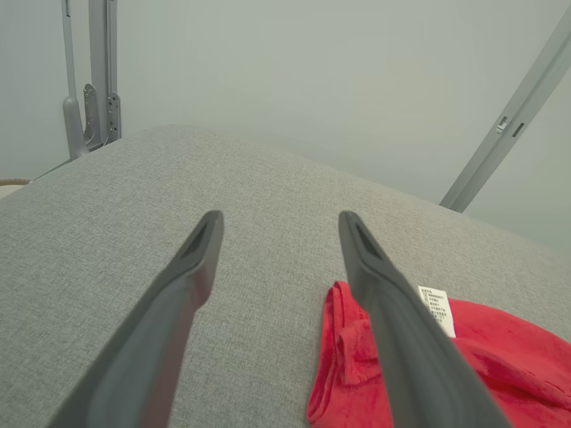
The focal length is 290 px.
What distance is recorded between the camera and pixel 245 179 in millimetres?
364

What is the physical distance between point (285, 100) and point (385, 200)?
429 millimetres

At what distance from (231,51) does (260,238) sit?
0.596 metres

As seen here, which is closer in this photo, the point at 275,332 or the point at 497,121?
the point at 275,332

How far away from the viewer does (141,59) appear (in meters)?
0.736

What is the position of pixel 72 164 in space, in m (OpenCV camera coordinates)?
(-0.251, -0.058, 0.323)

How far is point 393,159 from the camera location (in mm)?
757

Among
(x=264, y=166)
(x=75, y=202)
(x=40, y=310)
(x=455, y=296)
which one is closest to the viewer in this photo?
(x=40, y=310)

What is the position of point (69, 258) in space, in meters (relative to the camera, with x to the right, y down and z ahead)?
(-0.167, 0.035, 0.215)

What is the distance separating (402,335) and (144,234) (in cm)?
23.9

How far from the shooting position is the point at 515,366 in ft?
0.684

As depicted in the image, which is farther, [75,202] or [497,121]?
[497,121]

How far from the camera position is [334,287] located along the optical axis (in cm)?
24.3

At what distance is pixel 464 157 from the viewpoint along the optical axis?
2.373ft

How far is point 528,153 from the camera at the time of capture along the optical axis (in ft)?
2.275

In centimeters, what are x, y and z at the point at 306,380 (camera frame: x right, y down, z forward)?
(1.4, 11.0, 19.5)

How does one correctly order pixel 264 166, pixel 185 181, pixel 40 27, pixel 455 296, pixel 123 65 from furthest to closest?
1. pixel 123 65
2. pixel 40 27
3. pixel 264 166
4. pixel 185 181
5. pixel 455 296

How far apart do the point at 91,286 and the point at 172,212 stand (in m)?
0.101

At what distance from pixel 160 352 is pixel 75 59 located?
888 mm

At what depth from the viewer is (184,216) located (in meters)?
0.280

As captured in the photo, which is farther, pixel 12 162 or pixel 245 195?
pixel 12 162

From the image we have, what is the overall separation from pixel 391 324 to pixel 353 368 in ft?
0.464

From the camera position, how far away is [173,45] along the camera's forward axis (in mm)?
704
